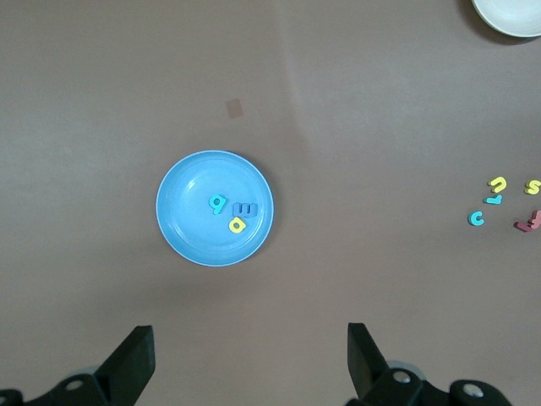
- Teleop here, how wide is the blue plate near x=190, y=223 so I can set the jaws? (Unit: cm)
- 19.8 centimetres.
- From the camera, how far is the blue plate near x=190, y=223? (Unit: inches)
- 22.6 inches.
